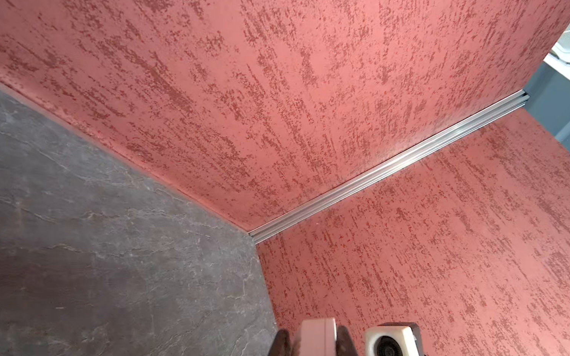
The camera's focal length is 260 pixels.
How far does the surface at (439, 79) lie from the point of view of this shot (mm)? Leave out the unit.
Answer:
556
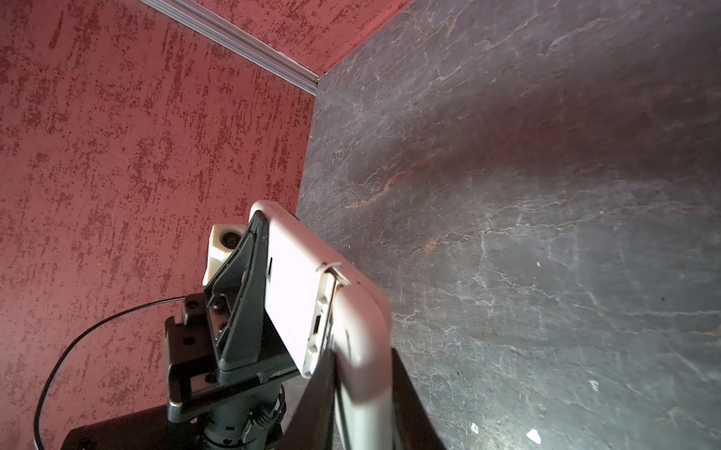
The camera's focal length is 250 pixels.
How far does the surface at (108, 323) lie from the point of view of this shot (mm)? Leave out the unit.
Answer:
463
